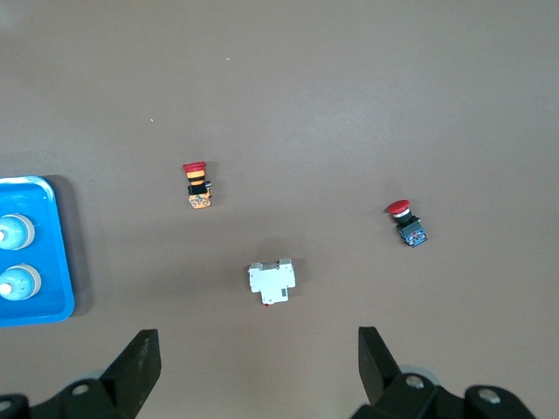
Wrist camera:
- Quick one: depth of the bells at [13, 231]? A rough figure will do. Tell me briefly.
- I'd say 0.58 m.
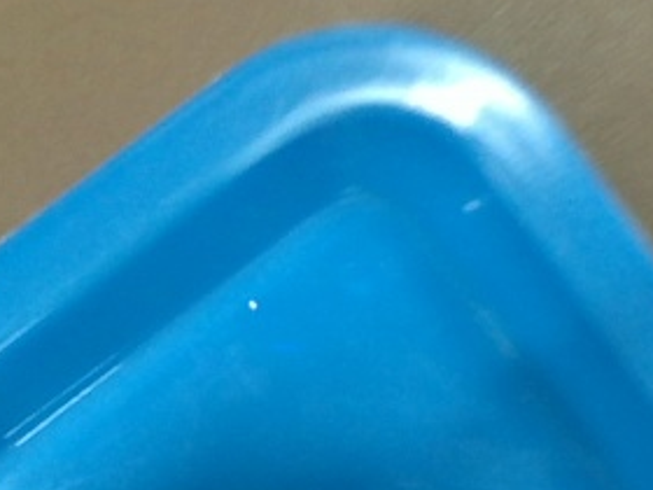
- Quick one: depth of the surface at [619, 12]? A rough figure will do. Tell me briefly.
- I'd say 0.18 m.
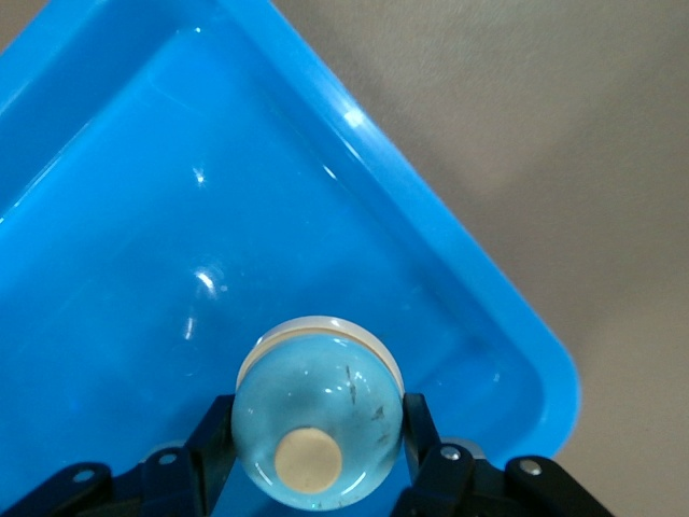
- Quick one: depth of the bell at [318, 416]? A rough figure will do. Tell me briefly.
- I'd say 0.12 m.
